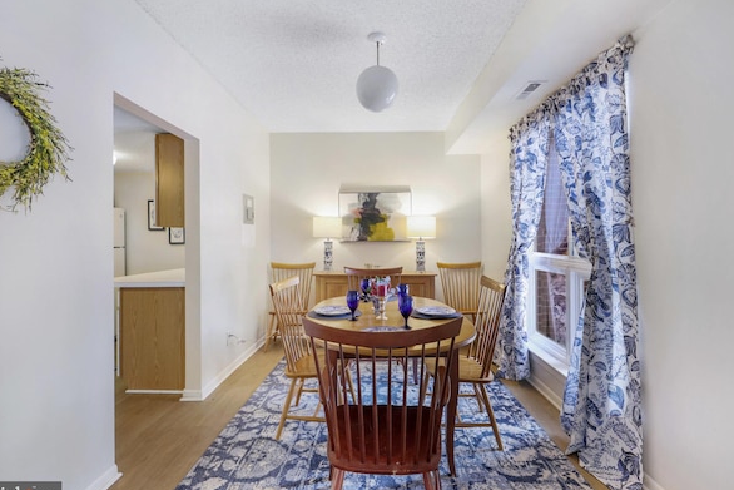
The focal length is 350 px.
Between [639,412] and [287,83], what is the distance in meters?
3.27

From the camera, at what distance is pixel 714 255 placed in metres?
1.35

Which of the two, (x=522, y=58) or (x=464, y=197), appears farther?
(x=464, y=197)

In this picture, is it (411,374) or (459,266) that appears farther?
(459,266)

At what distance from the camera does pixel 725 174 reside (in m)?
1.30

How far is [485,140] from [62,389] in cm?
382

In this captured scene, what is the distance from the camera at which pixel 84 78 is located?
5.55 feet

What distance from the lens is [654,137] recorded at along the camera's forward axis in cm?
163

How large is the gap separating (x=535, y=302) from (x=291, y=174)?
10.3ft

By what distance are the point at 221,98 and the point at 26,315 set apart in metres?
2.32

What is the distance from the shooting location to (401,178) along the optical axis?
4.41 meters

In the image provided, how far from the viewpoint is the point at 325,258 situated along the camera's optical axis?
434cm

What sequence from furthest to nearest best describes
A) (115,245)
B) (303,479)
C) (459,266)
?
(115,245)
(459,266)
(303,479)

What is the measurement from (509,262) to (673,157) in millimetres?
1708

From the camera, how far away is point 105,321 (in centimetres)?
184

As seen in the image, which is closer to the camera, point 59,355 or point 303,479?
point 59,355

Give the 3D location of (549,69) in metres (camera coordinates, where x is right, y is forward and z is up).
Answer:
(1.13, 2.15, 1.09)

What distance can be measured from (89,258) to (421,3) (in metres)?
2.20

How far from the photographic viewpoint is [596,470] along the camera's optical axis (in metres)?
1.81

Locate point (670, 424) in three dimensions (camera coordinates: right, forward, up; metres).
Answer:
(1.37, 1.57, -0.81)

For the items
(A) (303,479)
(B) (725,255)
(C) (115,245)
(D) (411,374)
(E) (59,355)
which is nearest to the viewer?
(B) (725,255)

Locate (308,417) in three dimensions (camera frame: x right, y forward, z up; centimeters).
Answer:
(-36, 220, -106)

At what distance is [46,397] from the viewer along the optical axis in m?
1.50
